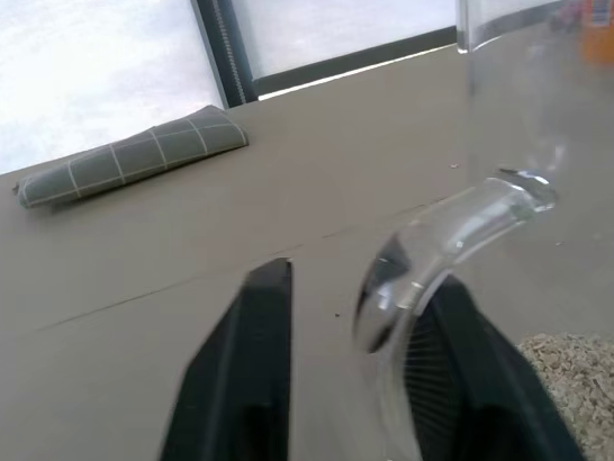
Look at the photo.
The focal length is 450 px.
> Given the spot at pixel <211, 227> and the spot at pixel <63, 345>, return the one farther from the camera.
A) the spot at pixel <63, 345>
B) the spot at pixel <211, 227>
B) the spot at pixel <211, 227>
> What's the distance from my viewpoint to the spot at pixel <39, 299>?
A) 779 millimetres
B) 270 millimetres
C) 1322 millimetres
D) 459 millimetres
B) 270 millimetres
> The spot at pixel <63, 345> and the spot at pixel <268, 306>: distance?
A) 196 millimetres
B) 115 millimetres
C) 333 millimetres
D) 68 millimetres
A) 196 millimetres
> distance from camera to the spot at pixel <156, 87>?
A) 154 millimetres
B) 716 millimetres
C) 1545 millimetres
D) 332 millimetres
B) 716 millimetres
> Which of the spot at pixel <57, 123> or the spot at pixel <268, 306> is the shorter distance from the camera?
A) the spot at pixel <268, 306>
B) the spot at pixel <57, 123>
A) the spot at pixel <268, 306>
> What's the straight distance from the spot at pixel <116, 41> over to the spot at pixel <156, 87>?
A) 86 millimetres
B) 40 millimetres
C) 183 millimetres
A) 86 millimetres
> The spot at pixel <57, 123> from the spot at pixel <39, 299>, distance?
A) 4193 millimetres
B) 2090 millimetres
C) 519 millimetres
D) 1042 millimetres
C) 519 millimetres
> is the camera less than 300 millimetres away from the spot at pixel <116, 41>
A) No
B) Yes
A) No
